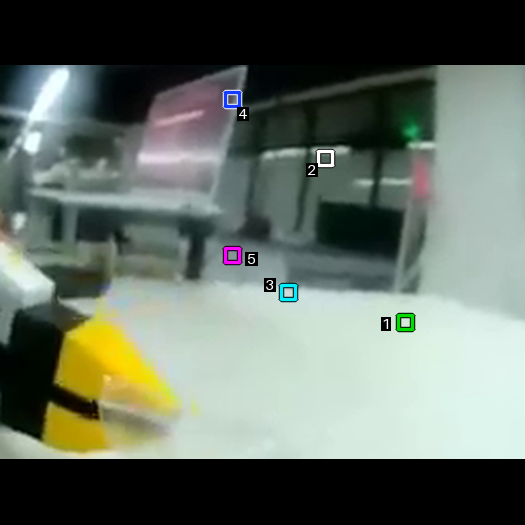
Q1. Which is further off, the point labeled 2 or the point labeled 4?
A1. The point labeled 2 is deeper.

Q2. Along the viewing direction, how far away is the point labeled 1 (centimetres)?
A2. 73.6 centimetres, roughly.

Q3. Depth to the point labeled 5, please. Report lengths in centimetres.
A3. It's about 263.0 centimetres away.

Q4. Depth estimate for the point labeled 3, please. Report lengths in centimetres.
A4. Around 87.9 centimetres.

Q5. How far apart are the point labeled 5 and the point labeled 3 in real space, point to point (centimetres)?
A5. The distance is about 176.9 centimetres.

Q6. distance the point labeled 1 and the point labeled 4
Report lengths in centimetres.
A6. My estimate is 47.9 centimetres.

